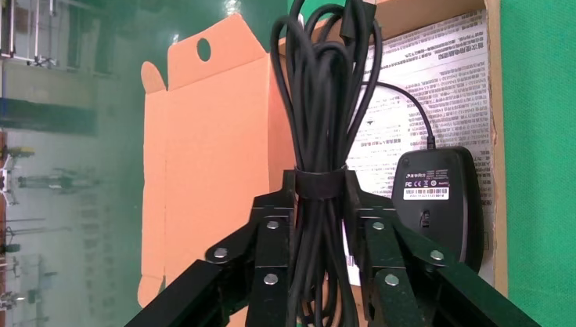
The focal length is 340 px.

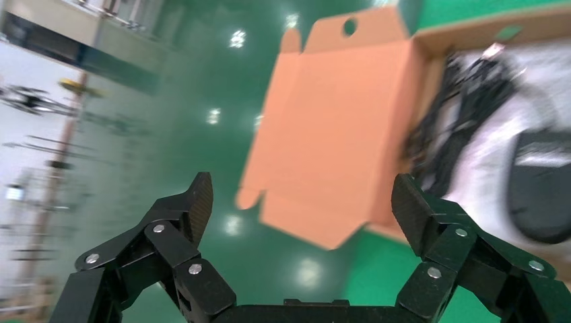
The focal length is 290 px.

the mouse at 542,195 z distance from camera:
26.0 cm
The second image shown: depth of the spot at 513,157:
28.1 cm
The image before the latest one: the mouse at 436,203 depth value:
22.3 cm
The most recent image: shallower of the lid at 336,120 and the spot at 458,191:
the spot at 458,191
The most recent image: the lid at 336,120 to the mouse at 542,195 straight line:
23.4 cm
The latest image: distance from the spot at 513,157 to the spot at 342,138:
18.4 cm
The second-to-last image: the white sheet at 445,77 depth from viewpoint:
23.5 cm
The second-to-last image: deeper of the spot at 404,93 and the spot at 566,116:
the spot at 404,93
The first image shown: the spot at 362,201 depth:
13.9 cm
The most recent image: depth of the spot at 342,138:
39.1 cm
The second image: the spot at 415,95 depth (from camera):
35.5 cm
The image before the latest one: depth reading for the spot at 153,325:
8.0 cm
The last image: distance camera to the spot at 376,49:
37.7 cm
